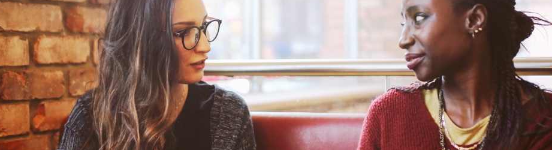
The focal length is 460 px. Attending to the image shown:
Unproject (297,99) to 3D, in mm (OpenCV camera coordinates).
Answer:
(173, 192, 3669)

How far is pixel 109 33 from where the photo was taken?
130 centimetres

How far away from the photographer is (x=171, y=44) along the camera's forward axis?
123cm

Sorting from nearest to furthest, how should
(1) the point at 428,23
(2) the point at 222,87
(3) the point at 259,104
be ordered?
(1) the point at 428,23 → (2) the point at 222,87 → (3) the point at 259,104

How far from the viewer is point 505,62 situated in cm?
96

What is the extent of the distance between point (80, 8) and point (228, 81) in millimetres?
1741

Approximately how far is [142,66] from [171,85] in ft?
0.33

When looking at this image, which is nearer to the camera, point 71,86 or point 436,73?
point 436,73

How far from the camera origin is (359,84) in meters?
3.87

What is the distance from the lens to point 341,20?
433 cm

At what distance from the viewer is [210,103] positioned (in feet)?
4.46

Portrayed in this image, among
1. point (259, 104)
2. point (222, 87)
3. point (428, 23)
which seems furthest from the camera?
point (259, 104)

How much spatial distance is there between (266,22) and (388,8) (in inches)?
43.6

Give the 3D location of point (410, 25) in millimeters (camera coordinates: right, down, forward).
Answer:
(277, -102, 943)

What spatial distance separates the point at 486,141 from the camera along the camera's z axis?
36.1 inches

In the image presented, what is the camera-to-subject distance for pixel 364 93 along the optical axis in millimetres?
3559

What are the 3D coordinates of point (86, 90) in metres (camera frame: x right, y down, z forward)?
(-0.65, 0.05, 1.61)

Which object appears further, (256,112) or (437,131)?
(256,112)

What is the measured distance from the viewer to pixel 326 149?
4.33ft

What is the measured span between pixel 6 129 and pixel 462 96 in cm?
126

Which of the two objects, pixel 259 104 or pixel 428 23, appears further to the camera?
pixel 259 104

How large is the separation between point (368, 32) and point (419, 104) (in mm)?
3277

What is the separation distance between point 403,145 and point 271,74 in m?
0.66
